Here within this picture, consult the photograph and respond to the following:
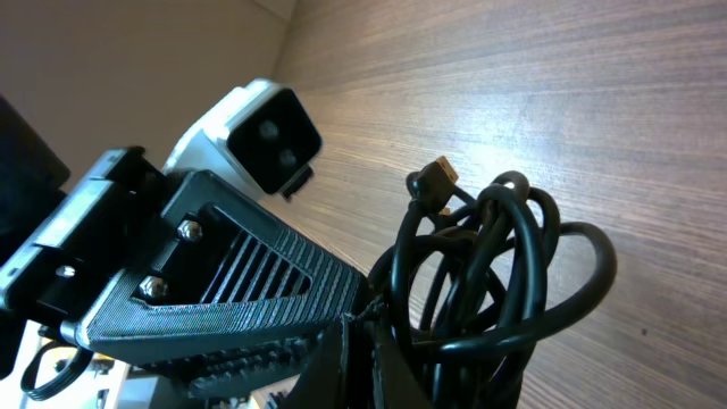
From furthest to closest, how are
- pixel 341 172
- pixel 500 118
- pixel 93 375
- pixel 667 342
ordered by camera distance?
pixel 93 375, pixel 341 172, pixel 500 118, pixel 667 342

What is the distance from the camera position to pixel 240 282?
4.49 inches

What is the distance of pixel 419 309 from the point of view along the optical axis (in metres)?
0.382

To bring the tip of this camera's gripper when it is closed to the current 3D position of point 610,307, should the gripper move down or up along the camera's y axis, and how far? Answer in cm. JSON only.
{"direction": "down", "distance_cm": 3.8}

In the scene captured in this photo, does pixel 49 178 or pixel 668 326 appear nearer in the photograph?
pixel 49 178

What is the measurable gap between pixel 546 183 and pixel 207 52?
27.01 inches

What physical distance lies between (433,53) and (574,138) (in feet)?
0.706

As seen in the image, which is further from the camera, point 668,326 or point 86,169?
point 86,169

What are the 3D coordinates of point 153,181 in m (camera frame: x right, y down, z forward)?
(-0.077, -0.008, 0.137)

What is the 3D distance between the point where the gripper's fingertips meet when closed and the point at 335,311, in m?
0.009

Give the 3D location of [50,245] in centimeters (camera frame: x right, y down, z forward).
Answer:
(-9.3, 1.3, 11.0)

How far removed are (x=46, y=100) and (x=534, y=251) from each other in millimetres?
778

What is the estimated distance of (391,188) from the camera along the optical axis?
453 millimetres

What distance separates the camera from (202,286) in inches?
4.73

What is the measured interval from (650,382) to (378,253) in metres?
0.272

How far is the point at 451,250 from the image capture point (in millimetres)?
122

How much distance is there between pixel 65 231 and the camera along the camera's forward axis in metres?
0.113

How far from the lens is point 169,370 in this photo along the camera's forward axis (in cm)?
12.7

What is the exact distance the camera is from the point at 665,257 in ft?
0.783

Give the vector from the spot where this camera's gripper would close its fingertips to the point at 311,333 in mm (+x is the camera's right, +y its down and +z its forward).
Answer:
(-13, 0, 5)

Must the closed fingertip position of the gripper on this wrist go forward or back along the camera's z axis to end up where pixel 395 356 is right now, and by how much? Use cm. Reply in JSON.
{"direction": "back", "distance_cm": 2.3}

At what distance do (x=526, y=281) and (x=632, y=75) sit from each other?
26.1 cm

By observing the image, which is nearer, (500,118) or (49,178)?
(49,178)

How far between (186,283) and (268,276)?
0.092 ft

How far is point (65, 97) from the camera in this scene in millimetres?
616

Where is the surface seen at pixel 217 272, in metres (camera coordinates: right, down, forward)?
(-0.047, 0.023, 0.122)

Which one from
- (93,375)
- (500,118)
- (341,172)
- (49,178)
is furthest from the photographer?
(93,375)
